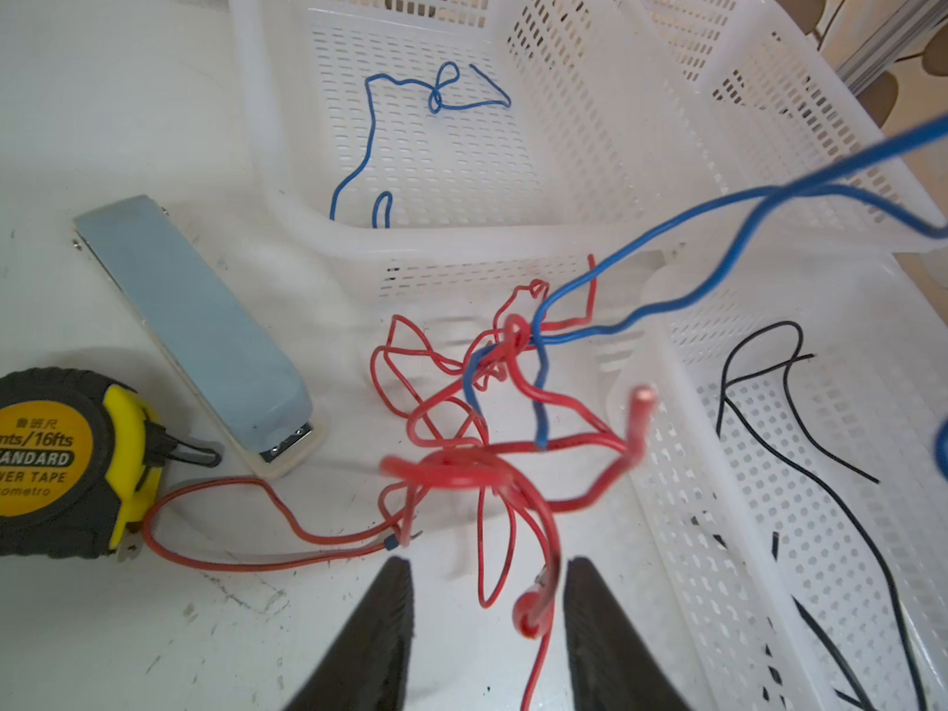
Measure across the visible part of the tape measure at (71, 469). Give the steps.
Physical size: about 7.0 cm
Edges: (71, 370), (71, 556)
Apparent size = 556 - 370 = 186 px
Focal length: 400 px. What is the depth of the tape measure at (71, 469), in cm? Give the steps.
Depth = focal length * physical size / apparent size = 400 * 7.0 / 186 = 15.1 cm
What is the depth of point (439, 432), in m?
0.244
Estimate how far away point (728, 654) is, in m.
0.205
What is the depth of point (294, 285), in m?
0.251
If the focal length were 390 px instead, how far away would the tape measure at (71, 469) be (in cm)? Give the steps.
Depth = focal length * physical size / apparent size = 390 * 7.0 / 186 = 14.7 cm
